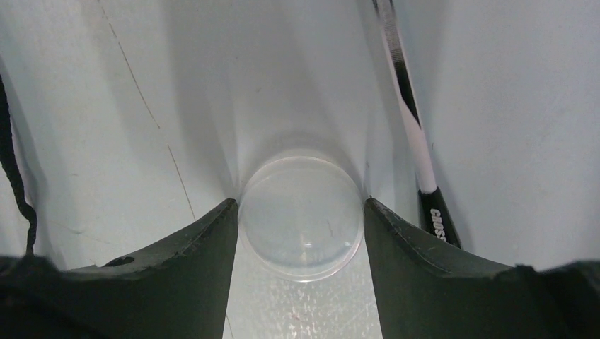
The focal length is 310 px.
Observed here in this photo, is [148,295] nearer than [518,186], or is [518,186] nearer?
[148,295]

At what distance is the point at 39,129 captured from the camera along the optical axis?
0.140 meters

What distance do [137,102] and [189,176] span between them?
4.1cm

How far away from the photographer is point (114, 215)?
0.155 m

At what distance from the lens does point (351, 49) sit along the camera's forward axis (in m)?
0.127

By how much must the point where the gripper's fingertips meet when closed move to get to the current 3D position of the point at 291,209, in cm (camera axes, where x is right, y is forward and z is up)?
(-0.5, 0.3, -0.2)

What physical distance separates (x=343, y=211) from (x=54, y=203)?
14.6 cm

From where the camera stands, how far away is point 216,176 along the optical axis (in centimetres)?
14.7

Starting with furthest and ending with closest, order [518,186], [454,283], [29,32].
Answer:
[518,186]
[29,32]
[454,283]

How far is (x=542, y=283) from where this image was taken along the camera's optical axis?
39 millimetres

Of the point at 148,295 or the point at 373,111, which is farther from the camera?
the point at 373,111

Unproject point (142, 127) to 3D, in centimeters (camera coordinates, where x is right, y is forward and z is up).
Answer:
(-7.3, 13.9, 2.0)

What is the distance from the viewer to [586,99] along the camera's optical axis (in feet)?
0.437

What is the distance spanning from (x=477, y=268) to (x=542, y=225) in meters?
0.123

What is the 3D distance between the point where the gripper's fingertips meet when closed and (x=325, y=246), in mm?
28

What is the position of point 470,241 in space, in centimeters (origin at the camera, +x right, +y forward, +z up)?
(8.7, 15.8, -3.7)

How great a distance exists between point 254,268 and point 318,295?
4.0 centimetres

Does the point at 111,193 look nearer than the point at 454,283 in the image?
No

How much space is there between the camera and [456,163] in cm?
14.4

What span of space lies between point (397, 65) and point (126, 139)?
12.7cm

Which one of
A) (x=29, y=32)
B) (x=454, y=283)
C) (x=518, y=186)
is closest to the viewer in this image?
(x=454, y=283)

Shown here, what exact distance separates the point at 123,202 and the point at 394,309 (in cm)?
13.5

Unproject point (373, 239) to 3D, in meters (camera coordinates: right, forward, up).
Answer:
(0.028, 0.119, -0.027)

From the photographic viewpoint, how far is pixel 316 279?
16.8cm

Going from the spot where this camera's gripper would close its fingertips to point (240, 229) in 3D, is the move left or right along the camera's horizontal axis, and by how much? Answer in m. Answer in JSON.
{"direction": "left", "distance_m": 0.031}

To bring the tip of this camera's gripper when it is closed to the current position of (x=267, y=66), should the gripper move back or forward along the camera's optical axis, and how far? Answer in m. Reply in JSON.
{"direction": "back", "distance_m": 0.020}

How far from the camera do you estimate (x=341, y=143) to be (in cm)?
14.1
